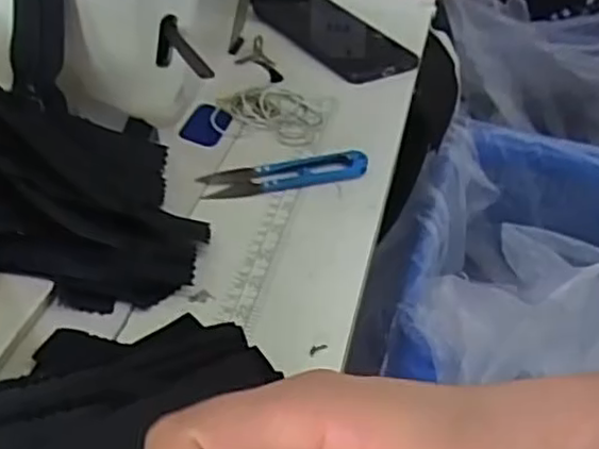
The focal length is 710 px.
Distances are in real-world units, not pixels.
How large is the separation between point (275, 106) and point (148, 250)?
20.0 cm

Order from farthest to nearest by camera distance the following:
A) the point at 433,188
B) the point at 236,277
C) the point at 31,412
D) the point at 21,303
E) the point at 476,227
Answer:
the point at 476,227 > the point at 433,188 > the point at 236,277 > the point at 21,303 > the point at 31,412

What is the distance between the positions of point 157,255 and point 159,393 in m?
0.110

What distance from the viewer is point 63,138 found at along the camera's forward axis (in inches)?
16.19

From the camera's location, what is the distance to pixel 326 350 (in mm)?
359

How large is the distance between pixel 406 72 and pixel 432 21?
0.453 ft

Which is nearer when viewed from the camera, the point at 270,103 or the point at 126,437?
the point at 126,437

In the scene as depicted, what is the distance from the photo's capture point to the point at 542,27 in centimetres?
114.6

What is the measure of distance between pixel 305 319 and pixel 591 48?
863 millimetres

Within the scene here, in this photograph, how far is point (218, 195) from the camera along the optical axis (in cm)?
45.5

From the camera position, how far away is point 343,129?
53.6 cm

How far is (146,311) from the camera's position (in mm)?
369

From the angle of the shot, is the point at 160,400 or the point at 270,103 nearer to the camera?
the point at 160,400

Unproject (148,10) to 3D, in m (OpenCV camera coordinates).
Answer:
(-0.092, -0.130, 0.436)

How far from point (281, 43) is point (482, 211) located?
0.411m

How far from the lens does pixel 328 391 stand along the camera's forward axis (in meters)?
0.198

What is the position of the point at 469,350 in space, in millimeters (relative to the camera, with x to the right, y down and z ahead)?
(127, 95, 527)

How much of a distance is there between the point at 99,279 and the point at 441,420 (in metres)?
0.222

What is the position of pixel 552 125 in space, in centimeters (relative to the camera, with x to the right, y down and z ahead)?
(38.6, -15.0, 110.3)

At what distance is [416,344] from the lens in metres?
0.612

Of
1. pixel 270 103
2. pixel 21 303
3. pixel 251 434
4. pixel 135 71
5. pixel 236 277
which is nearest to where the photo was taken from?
pixel 251 434

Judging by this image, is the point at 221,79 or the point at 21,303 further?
the point at 221,79

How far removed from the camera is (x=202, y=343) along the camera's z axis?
0.306 m
